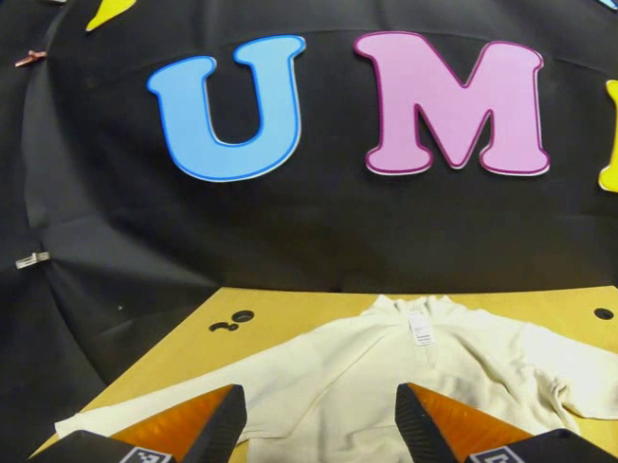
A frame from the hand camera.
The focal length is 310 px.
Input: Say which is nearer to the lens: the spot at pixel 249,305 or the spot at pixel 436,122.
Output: The spot at pixel 436,122
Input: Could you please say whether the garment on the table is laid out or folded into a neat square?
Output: It is laid out with its sleeves spread to the sides.
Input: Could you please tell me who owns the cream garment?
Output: Sorry, the photo can't show that.
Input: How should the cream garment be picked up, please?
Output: Gently, without pulling hard on the fabric.
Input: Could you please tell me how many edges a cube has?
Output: Twelve edges
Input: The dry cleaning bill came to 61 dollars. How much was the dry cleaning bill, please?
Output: 61 dollars
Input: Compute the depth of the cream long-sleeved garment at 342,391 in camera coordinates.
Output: Approximately 39.7 centimetres
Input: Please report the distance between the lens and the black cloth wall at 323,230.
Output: Approximately 61.4 centimetres
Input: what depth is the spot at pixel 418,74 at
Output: Approximately 42.9 centimetres
